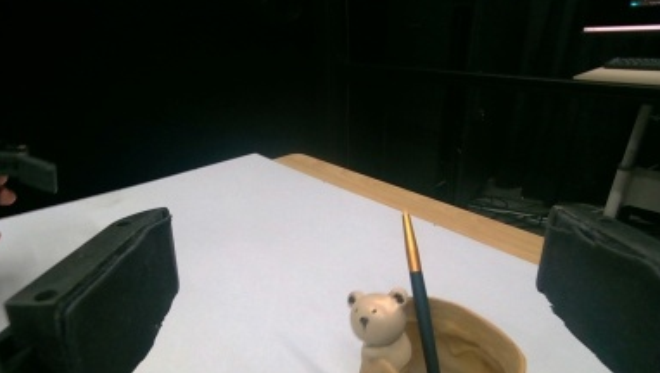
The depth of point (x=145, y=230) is 7.6 cm.
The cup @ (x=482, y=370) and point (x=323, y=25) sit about 133.3 cm from each other.
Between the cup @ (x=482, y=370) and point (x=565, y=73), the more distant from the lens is point (x=565, y=73).
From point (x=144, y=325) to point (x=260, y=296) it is 28.2 cm.
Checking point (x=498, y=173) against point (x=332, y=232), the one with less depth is point (x=332, y=232).
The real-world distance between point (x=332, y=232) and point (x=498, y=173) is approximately 175.8 cm.
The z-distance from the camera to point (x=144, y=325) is 7.3 cm.
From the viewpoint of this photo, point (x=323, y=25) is 135.2 cm away.
